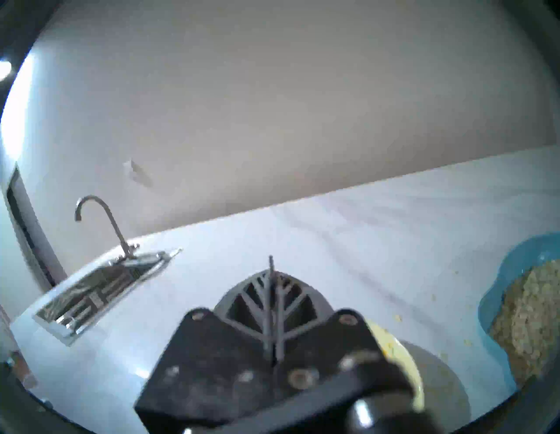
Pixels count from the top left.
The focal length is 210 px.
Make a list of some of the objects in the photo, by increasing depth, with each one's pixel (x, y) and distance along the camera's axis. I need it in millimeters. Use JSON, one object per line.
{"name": "yellow bowl", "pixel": [392, 350], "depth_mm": 163}
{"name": "stainless steel sink", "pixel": [75, 309], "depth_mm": 531}
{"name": "metal faucet", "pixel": [128, 249], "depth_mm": 774}

